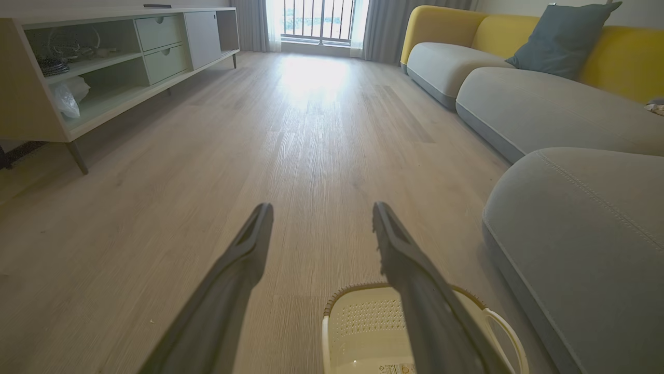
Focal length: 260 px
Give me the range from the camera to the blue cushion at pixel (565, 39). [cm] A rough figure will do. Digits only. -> 134
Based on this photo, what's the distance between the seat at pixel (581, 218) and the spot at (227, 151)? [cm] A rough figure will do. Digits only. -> 110
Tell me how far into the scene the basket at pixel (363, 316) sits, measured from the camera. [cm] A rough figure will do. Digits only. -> 50
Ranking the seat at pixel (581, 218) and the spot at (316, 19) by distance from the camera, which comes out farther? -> spot at (316, 19)
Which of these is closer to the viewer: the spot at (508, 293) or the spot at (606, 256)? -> spot at (606, 256)
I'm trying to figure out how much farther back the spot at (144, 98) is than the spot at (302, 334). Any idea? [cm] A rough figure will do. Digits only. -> 56
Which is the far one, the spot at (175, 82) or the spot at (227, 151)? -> spot at (175, 82)
